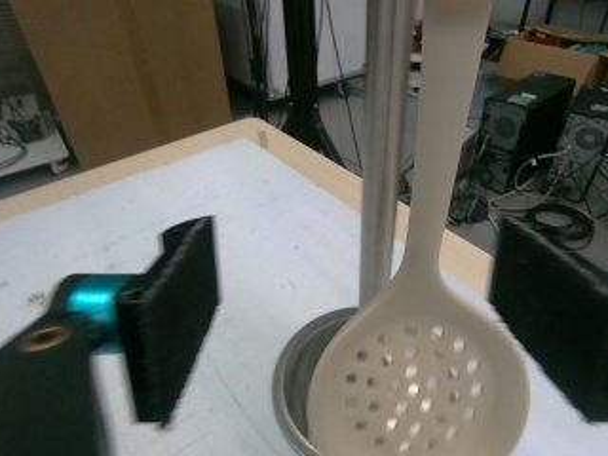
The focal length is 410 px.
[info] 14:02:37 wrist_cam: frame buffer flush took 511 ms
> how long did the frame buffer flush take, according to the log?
the flush took 511 ms.
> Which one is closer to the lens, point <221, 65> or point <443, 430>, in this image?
For point <221, 65> versus point <443, 430>, closer to the camera is point <443, 430>.
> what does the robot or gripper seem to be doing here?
reaching for a kitchen utensil
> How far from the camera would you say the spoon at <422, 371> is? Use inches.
The picture puts the spoon at <422, 371> at a depth of 6.6 in.
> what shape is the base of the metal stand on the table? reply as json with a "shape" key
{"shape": "round"}
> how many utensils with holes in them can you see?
just one
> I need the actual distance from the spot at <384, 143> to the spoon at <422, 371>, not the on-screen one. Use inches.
The 3D distance between the spot at <384, 143> and the spoon at <422, 371> comes to 3.8 in.
